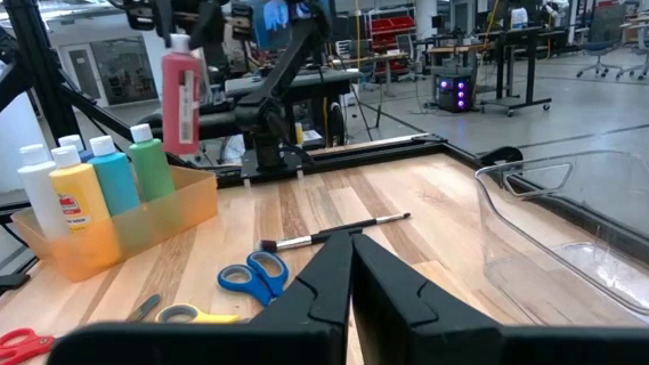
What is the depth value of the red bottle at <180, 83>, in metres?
~0.497 m
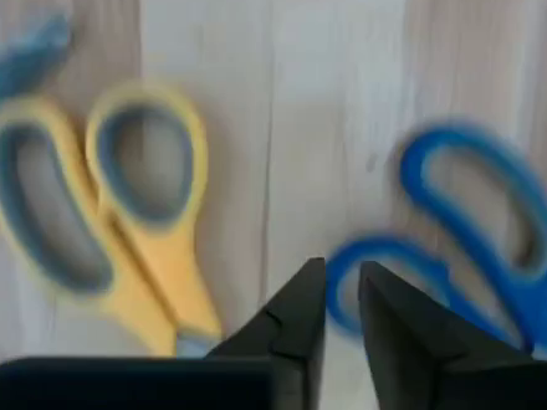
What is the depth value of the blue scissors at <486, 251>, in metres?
~0.132 m
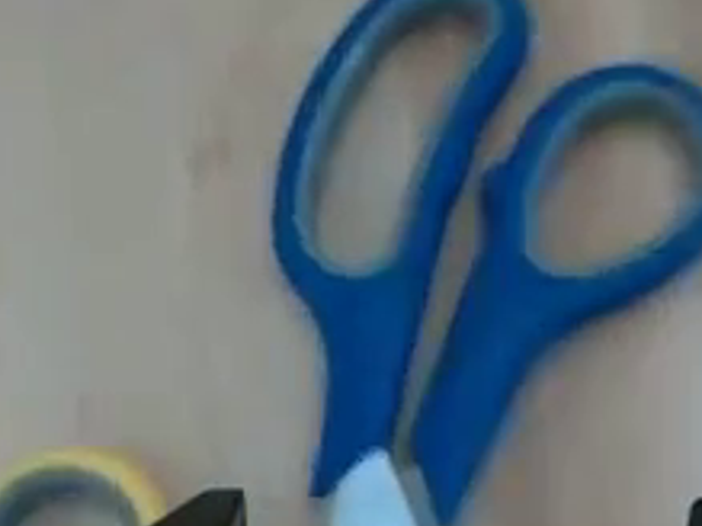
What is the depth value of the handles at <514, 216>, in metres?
~0.187 m
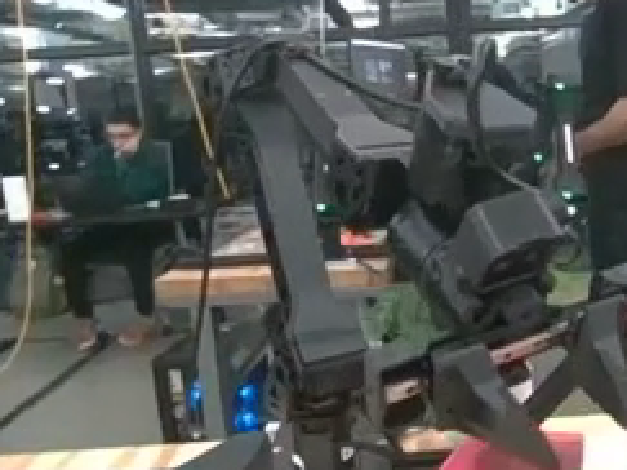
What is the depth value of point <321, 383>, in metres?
~0.716 m
